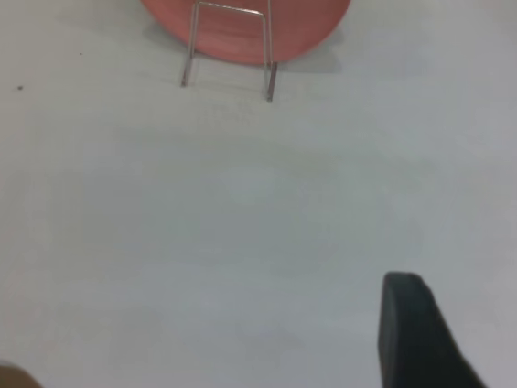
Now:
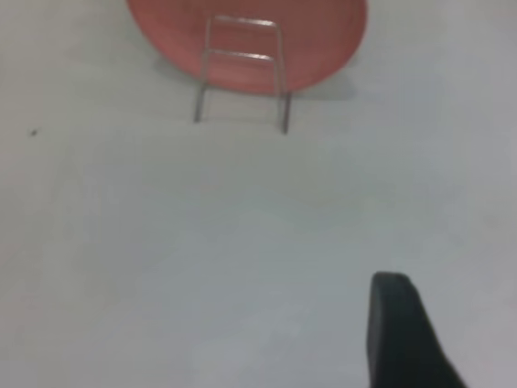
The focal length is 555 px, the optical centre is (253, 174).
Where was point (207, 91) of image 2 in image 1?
[195, 59]
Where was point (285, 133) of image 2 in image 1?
[270, 102]
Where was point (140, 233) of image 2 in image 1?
[121, 186]
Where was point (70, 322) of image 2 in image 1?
[44, 266]
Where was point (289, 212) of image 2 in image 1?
[271, 173]
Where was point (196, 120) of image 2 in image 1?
[182, 84]
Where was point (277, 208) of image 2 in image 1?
[260, 169]
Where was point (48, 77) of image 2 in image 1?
[37, 37]
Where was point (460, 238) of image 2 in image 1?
[438, 204]
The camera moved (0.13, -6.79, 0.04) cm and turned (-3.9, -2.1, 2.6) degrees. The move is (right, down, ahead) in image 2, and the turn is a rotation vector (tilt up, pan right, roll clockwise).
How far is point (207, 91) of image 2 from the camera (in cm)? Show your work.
In image 1: (195, 59)
Lens distortion: small
Without the rotation = (195, 59) rotated by (3.9, 2.1, -2.6) degrees = (209, 22)
Disparity in y = 22 - 91 = -69 px
Pixels from centre = 22 - 174 = -152 px
Depth = (focal length * move down - pixels from centre * move ahead) / disparity = (555 * (-6.79) - (-152) * 0.04) / (-69) = (-3768.45 - (-6.08)) / (-69) = -3762.37 / (-69) = 54.5 cm
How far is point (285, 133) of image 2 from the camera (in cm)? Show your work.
In image 1: (270, 102)
Lens distortion: small
Without the rotation = (270, 102) rotated by (3.9, 2.1, -2.6) degrees = (287, 62)
Disparity in y = 62 - 133 = -71 px
Pixels from centre = 62 - 174 = -112 px
Depth = (focal length * move down - pixels from centre * move ahead) / disparity = (555 * (-6.79) - (-112) * 0.04) / (-71) = (-3768.45 - (-4.48)) / (-71) = -3763.97 / (-71) = 53.0 cm
